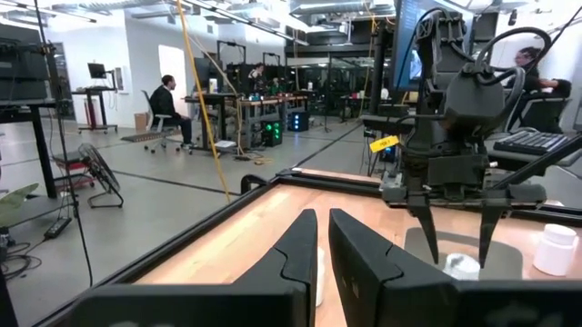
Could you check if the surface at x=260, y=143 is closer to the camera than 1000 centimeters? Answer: yes
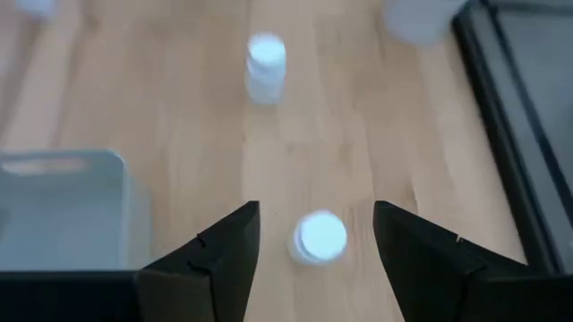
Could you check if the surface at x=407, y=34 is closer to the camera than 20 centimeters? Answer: no
